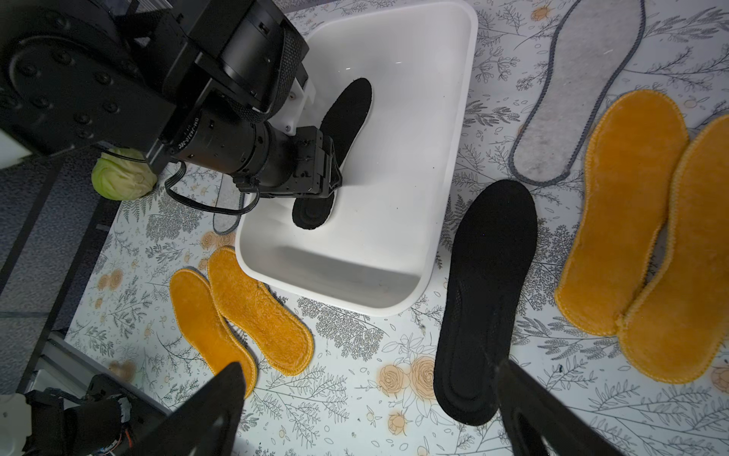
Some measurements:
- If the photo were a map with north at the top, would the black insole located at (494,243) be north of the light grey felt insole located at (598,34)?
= no
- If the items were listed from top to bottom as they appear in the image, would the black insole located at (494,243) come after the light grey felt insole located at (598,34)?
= yes
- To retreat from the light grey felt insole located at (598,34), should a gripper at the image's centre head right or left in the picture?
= left
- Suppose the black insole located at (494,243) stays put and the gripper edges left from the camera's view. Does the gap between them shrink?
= no
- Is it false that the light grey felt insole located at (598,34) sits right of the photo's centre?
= no
